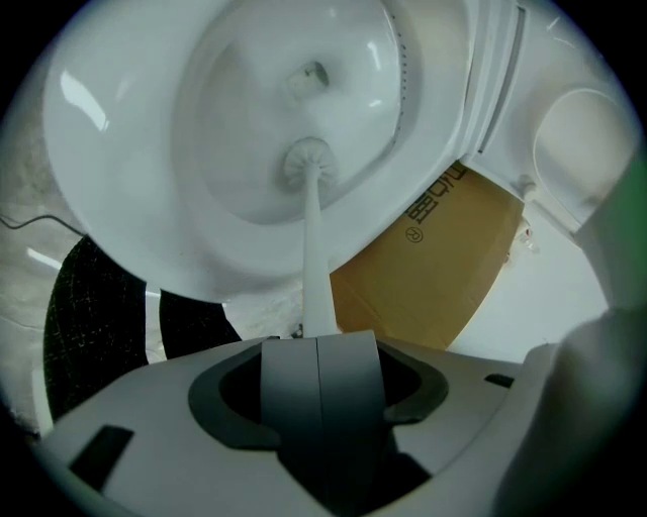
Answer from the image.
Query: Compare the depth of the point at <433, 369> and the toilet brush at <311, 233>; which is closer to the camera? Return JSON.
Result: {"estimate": "point at <433, 369>"}
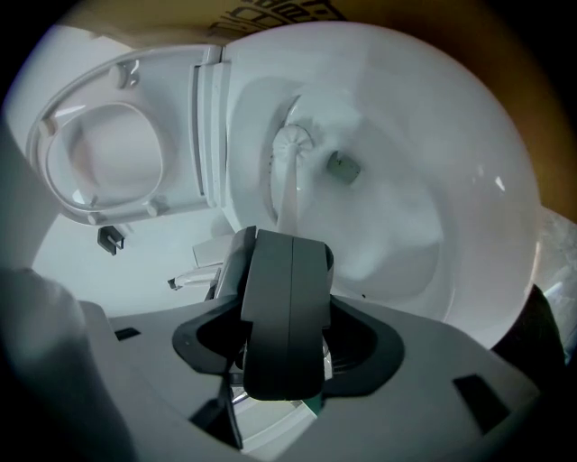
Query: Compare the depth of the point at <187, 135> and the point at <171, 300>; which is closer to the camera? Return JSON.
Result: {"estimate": "point at <187, 135>"}
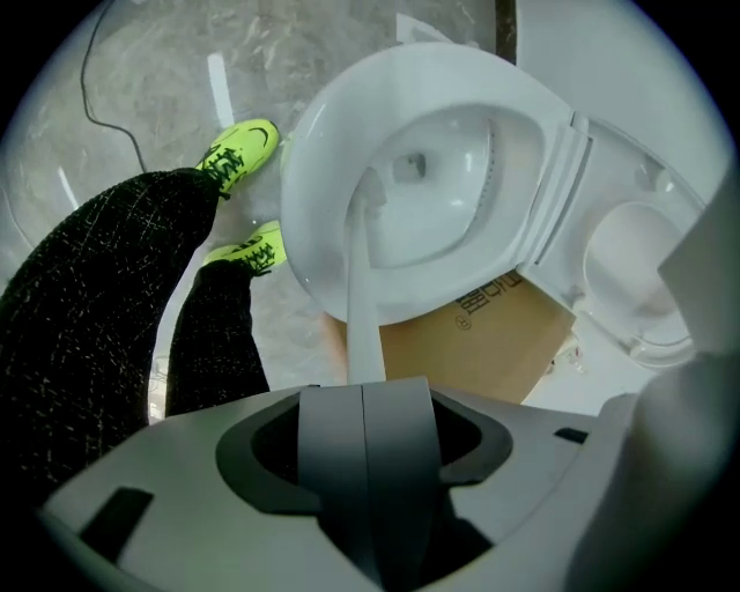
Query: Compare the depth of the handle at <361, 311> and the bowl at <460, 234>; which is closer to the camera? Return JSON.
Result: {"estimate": "handle"}
